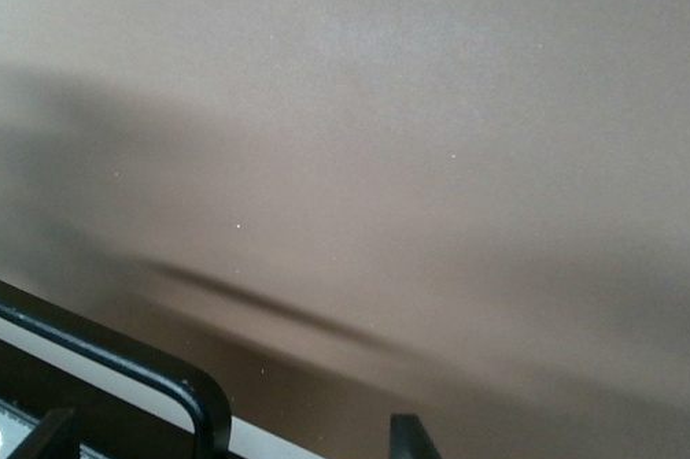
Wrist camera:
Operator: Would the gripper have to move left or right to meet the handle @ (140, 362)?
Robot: left
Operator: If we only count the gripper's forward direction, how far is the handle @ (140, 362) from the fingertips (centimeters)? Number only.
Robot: 0.7
